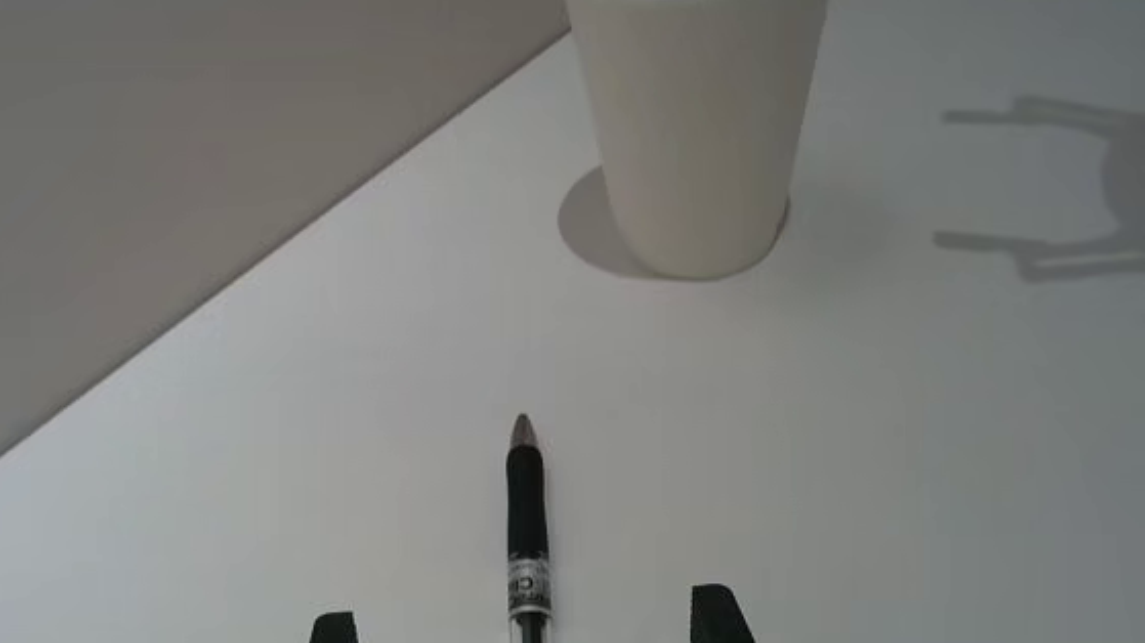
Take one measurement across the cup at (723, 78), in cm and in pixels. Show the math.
Actual size ~ 7.5 cm
Endpoints: (576, 45), (807, 97)
Apparent size = sqrt((807 - 576)**2 + (97 - 45)**2) = 237 px
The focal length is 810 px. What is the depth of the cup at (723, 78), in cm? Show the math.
Depth = focal length * actual size / apparent size = 810 * 7.5 / 237 = 25.6 cm
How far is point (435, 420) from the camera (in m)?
0.271
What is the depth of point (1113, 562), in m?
0.208
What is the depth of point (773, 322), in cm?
28.3
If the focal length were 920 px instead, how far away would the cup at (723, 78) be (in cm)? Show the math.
Depth = focal length * actual size / apparent size = 920 * 7.5 / 237 = 29.1 cm
